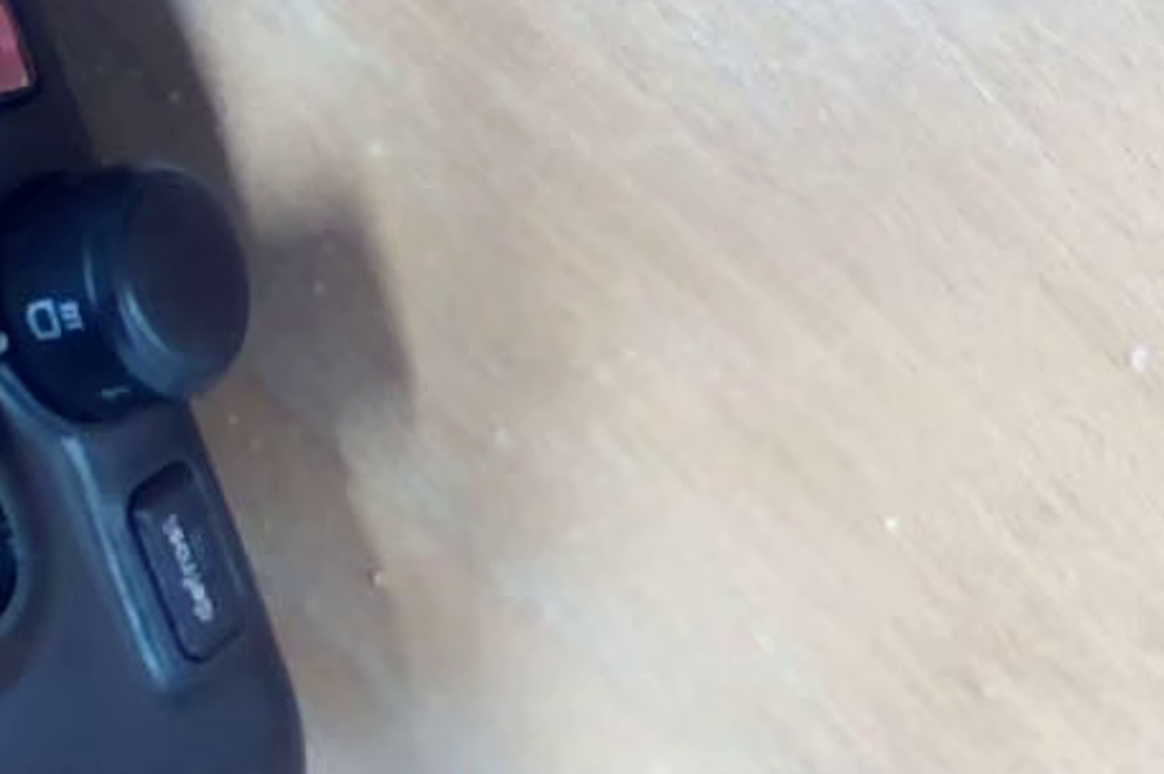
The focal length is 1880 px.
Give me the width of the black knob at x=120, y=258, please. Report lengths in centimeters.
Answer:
3.9
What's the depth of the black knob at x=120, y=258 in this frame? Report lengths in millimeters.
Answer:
266
